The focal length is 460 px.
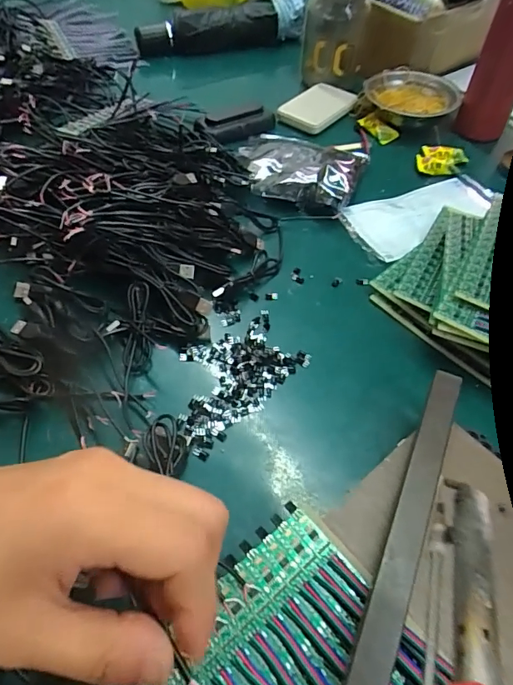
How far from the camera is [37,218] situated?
1.369ft

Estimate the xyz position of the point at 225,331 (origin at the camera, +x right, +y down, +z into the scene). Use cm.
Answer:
(-2.8, -1.0, 41.4)

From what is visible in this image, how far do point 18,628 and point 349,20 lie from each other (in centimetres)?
71.3

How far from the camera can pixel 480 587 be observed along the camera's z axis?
15.1 cm

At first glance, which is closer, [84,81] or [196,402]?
[196,402]

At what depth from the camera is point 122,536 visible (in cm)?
15.0

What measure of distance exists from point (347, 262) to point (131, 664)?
39.5 cm

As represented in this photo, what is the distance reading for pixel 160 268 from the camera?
40.8 centimetres

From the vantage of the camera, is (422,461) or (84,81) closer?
(422,461)

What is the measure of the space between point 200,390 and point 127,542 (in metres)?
0.226

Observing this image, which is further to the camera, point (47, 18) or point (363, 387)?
point (47, 18)

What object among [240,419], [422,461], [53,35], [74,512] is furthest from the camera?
[53,35]

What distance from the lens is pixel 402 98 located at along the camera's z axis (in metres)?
0.626

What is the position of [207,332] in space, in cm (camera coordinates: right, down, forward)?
(-4.3, -0.9, 40.5)

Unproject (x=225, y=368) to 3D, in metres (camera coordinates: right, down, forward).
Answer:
(-0.026, 0.022, 0.386)

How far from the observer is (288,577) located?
264mm

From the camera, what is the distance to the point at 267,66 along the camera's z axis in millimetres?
743

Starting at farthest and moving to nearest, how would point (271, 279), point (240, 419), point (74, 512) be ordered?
point (271, 279) → point (240, 419) → point (74, 512)

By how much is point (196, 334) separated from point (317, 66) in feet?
1.581

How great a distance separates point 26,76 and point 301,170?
1.303 ft

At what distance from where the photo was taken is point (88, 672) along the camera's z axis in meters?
0.151

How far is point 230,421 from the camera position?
359mm

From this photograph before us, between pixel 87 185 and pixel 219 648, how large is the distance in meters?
0.359
